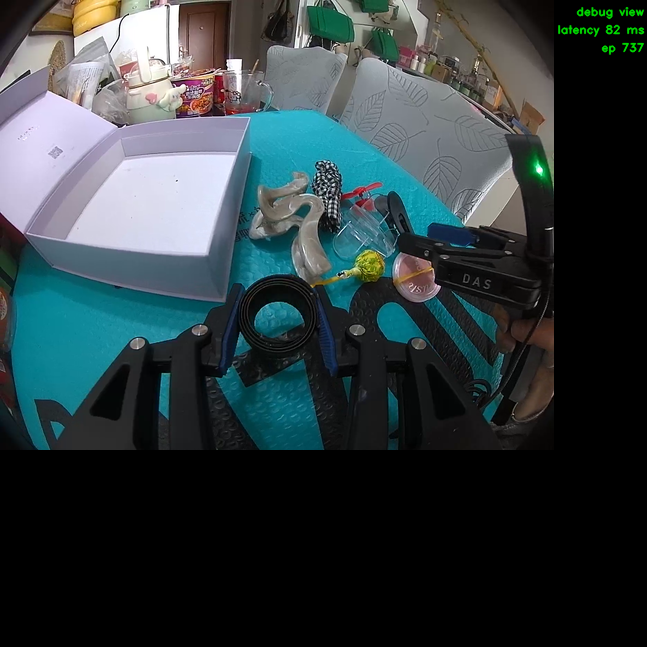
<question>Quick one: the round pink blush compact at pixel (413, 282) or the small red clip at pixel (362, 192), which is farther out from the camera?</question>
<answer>The small red clip</answer>
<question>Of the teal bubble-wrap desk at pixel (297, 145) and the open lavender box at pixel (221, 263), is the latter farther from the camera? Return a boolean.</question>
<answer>False</answer>
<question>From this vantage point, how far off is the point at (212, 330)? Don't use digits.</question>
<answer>Three inches</answer>
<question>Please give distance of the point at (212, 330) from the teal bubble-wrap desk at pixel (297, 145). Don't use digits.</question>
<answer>Twelve inches</answer>
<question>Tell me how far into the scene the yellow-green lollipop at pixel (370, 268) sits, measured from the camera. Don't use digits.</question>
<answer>Six inches</answer>
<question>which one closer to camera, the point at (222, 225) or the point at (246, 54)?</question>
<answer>The point at (222, 225)</answer>
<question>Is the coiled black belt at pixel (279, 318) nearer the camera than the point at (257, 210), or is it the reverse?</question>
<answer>The coiled black belt at pixel (279, 318)</answer>
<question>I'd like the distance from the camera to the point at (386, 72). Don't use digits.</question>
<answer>Fourteen inches</answer>
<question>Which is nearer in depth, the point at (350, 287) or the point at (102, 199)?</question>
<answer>The point at (350, 287)</answer>
